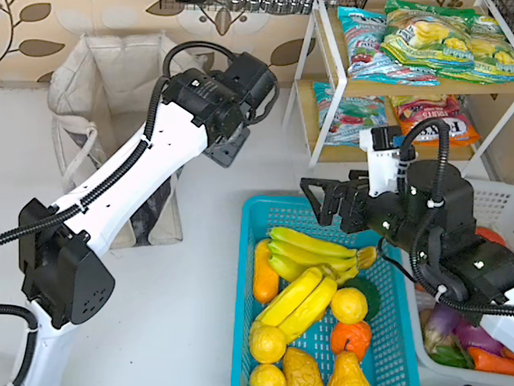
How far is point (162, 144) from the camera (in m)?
0.550
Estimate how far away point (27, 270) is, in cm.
55.5
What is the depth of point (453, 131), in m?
0.905
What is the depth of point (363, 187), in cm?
67.4
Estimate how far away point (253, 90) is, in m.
0.650
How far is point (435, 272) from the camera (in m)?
0.561
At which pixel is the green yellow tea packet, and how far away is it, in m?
(418, 35), 0.756 m
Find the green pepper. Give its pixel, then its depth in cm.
(452, 354), 77.5 cm
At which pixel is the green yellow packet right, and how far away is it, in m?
(495, 58), 0.762 m
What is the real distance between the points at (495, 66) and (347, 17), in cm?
23.0
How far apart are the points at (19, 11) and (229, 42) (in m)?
0.469
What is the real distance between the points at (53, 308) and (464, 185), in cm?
46.4
